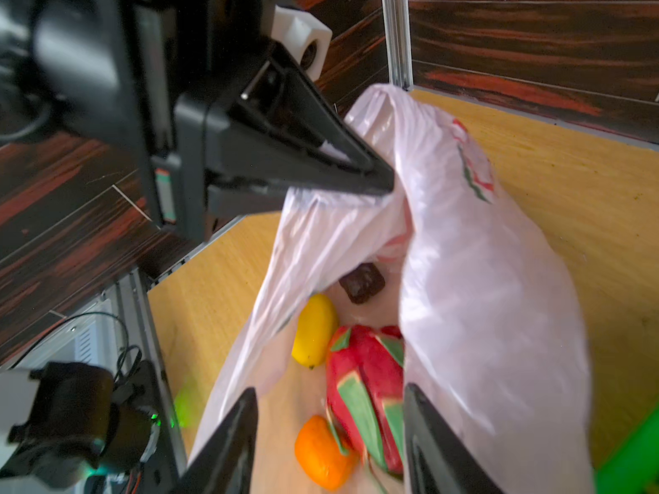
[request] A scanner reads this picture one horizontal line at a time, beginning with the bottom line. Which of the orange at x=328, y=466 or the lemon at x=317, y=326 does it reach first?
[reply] the orange
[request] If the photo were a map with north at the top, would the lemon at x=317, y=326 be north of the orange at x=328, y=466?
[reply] yes
